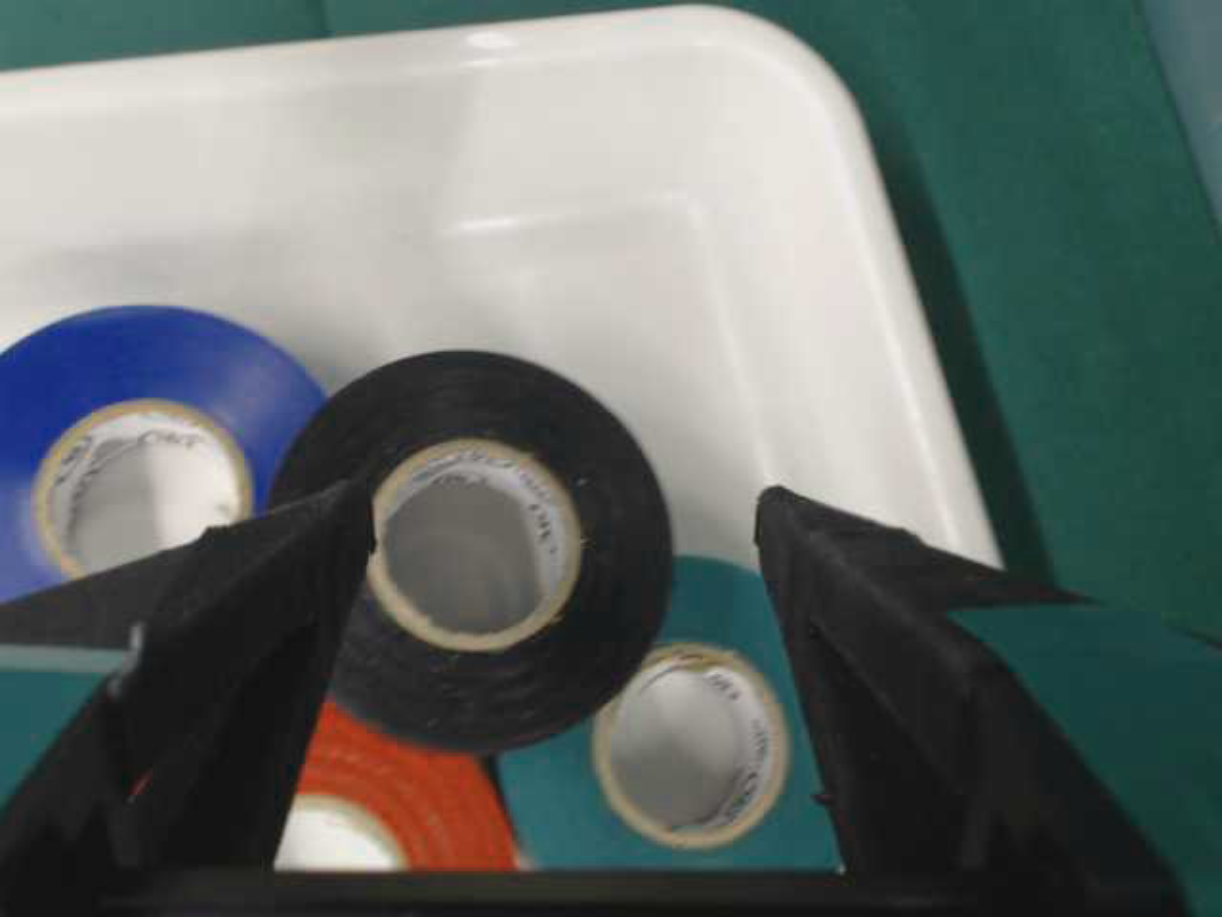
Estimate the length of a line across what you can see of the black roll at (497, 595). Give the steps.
True size ≈ 6.9 cm
Opposite edges: (422, 355), (542, 736)
Size in pixels = √((542 - 422)² + (736 - 355)²) = 399 px
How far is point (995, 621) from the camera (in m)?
0.100
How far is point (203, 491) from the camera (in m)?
0.242
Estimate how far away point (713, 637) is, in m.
0.236
